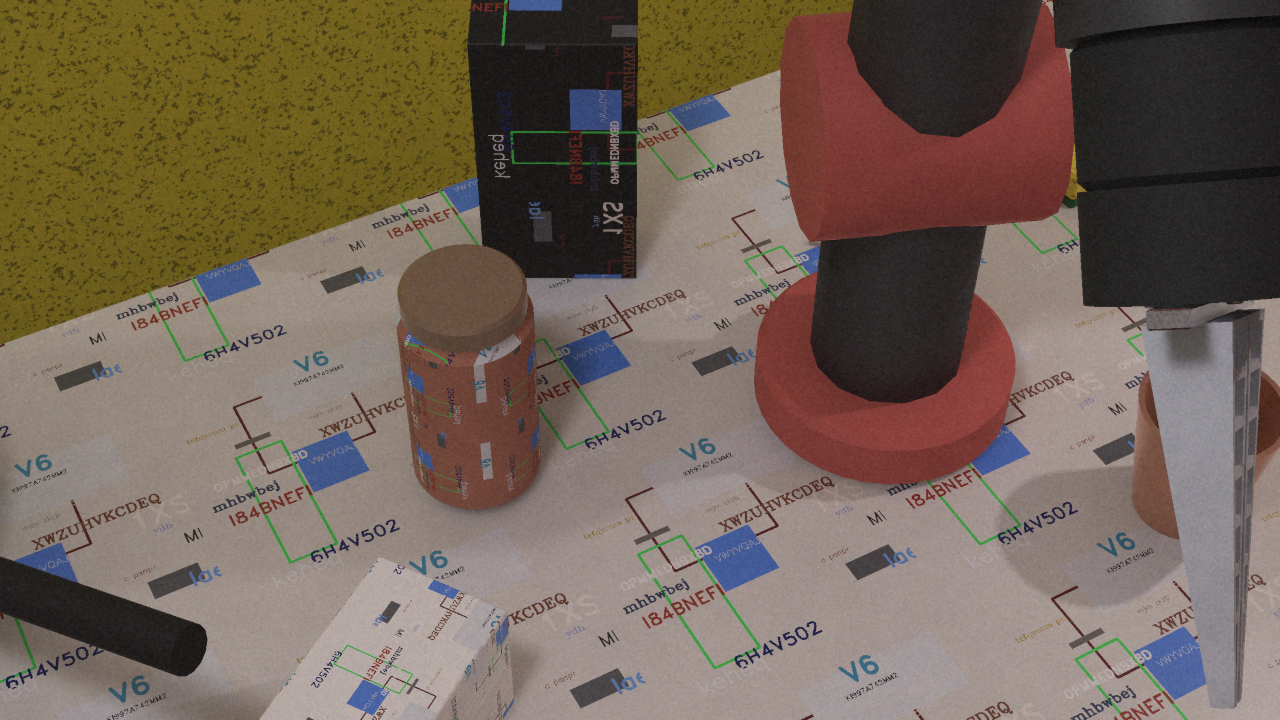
What depth does the camera see the jar near x=469, y=375 at, in cm?
About 89.8 cm
How far is the jar near x=469, y=375 away from the spot at x=1137, y=321, in cm?
About 40.3 cm
What's the distance to the box near x=557, y=133 from the camera position, in cm?
About 101.3 cm
What is the distance between the camera and the spot at x=765, y=719, in cm?
About 89.7 cm
What is the depth value of the spot at x=1036, y=290, in cm?
About 109.0 cm
